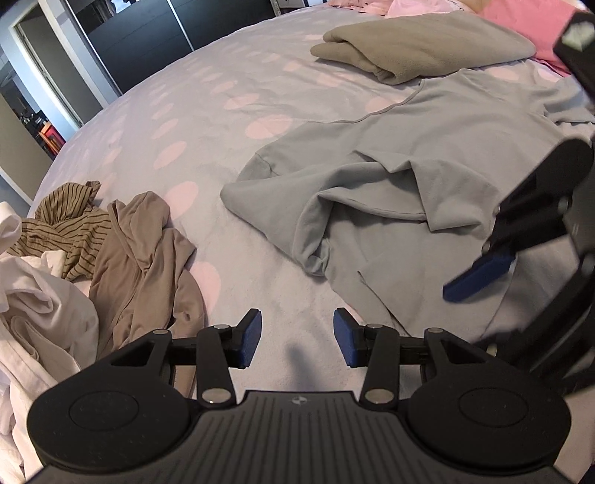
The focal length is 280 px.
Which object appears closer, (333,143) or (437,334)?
(437,334)

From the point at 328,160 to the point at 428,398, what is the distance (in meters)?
0.272

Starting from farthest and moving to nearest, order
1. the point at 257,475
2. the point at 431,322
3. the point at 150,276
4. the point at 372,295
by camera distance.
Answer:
the point at 150,276 > the point at 372,295 > the point at 431,322 > the point at 257,475

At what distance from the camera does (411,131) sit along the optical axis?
0.980 feet

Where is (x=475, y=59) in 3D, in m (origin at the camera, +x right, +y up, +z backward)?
(0.334, 0.355, -0.354)

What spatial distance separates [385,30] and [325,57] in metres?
0.143

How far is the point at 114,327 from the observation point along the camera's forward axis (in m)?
0.225

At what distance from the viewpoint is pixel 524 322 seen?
155 millimetres

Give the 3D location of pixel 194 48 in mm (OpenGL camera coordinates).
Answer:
(-844, 1586, -1685)

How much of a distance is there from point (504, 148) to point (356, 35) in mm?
338

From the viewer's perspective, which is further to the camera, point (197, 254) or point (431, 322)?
point (197, 254)

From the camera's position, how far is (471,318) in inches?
6.71

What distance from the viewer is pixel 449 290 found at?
165 millimetres

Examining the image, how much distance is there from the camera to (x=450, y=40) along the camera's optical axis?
0.356 meters

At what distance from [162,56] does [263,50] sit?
165.3 centimetres

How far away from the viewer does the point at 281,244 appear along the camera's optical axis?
0.230 m

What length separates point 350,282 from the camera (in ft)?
0.693
